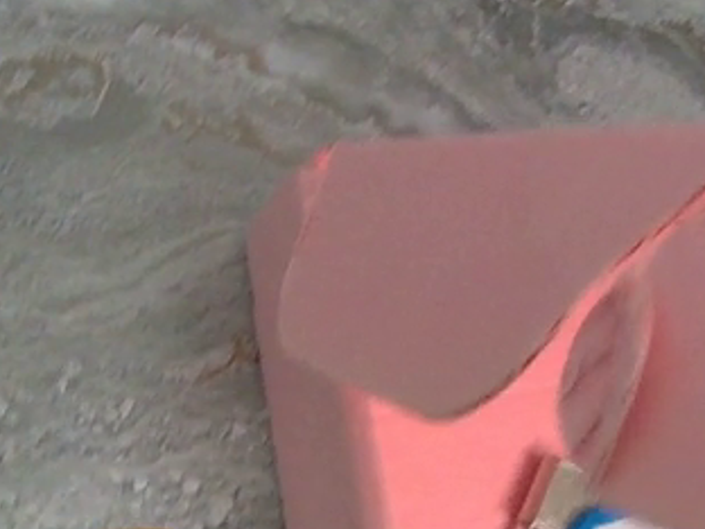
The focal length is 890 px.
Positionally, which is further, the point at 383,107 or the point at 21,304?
the point at 383,107

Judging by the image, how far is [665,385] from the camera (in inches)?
3.00

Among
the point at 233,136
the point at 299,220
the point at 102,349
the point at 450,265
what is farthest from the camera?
the point at 233,136

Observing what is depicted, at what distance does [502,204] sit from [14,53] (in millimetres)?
126

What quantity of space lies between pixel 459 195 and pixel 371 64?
118mm

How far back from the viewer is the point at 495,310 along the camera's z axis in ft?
0.322

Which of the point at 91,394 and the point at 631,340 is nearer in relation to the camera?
the point at 631,340

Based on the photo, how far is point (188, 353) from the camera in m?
0.187

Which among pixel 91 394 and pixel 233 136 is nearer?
pixel 91 394

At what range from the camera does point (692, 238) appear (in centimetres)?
7.9

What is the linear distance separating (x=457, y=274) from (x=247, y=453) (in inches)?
3.73

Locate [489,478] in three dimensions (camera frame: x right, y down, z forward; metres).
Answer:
(0.032, 0.049, 0.204)

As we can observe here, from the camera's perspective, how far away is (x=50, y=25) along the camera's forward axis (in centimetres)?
19.4

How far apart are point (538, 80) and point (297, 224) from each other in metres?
0.114

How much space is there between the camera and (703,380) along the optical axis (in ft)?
0.241

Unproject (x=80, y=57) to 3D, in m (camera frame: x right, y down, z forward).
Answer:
(-0.057, -0.044, 0.194)

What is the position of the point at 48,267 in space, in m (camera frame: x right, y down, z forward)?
(-0.059, 0.001, 0.181)

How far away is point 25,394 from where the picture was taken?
174 mm

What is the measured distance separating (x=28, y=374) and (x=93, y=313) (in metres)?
0.016

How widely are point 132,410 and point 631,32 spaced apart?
18.5 centimetres

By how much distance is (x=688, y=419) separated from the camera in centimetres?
7.3

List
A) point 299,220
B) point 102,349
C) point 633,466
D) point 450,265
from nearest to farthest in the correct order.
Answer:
1. point 633,466
2. point 450,265
3. point 299,220
4. point 102,349

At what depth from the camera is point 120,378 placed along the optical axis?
7.12 inches
